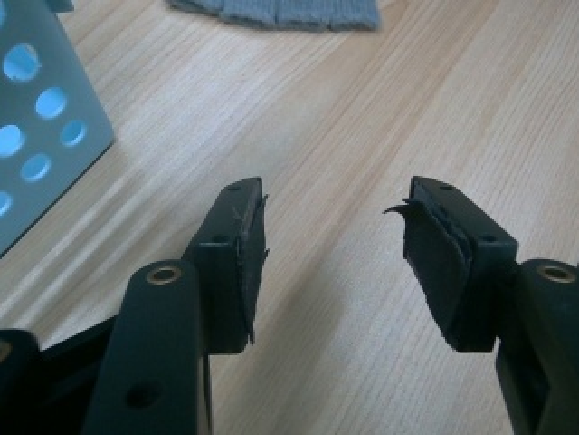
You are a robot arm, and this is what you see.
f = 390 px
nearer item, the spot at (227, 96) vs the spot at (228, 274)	the spot at (228, 274)
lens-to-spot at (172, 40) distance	0.169 meters
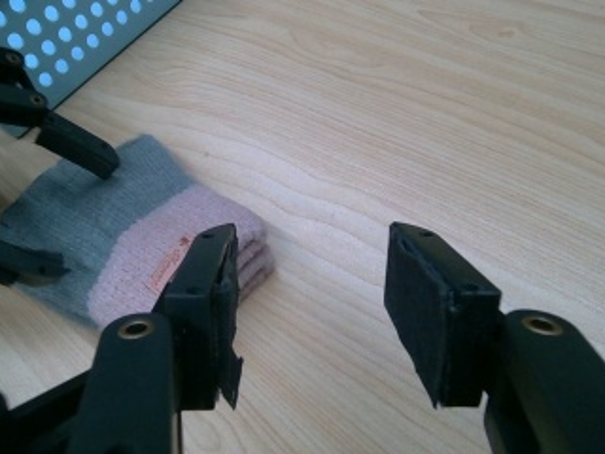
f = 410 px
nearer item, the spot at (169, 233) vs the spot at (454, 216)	the spot at (169, 233)
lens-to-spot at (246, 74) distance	0.289 meters
